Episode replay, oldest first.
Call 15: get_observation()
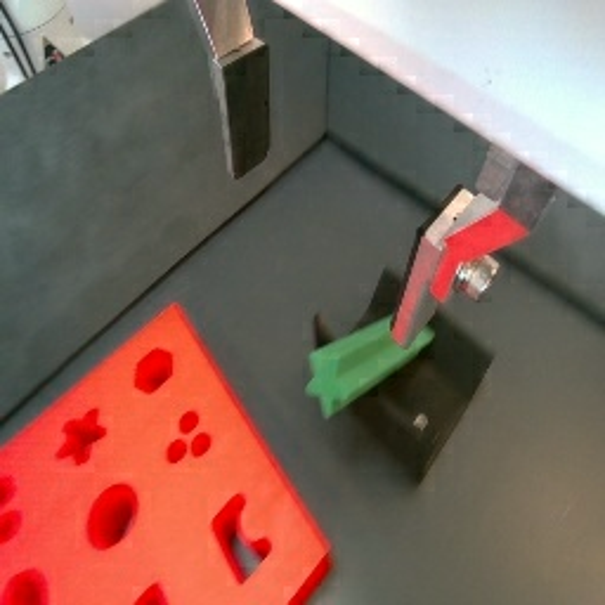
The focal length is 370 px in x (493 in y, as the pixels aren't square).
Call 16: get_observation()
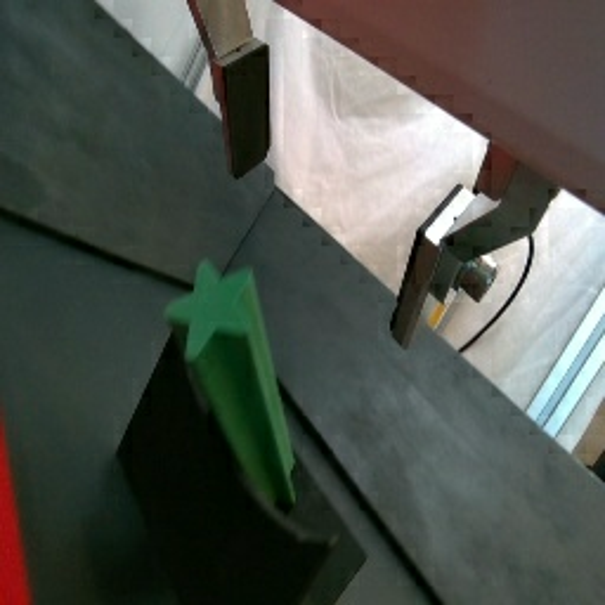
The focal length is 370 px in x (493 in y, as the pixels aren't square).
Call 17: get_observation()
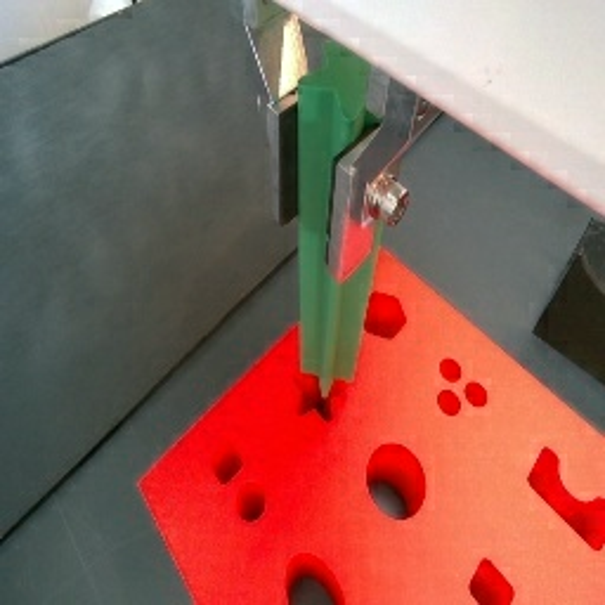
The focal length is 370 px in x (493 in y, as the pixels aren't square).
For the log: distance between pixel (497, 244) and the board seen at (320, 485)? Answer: roughly 0.289 m
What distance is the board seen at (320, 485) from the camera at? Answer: roughly 0.224 m
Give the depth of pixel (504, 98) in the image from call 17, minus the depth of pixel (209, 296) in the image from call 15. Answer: -0.366 m
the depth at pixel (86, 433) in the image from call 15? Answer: roughly 0.328 m
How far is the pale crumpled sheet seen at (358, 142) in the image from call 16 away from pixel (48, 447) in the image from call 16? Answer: roughly 0.660 m
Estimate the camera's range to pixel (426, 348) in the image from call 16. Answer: roughly 0.463 m
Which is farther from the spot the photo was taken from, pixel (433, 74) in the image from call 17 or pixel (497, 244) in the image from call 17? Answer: pixel (497, 244) in the image from call 17
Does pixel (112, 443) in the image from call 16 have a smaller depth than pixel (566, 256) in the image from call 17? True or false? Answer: true
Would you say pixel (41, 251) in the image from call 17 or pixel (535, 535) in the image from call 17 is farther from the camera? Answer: pixel (41, 251) in the image from call 17
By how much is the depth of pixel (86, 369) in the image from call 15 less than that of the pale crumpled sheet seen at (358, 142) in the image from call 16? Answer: 0.315 m
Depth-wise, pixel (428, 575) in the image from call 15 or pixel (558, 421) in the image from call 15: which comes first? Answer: pixel (428, 575) in the image from call 15
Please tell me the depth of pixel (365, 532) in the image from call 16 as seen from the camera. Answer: roughly 0.334 m
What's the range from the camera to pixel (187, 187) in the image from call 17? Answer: roughly 0.325 m
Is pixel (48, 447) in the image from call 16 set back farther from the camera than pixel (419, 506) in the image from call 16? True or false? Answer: false
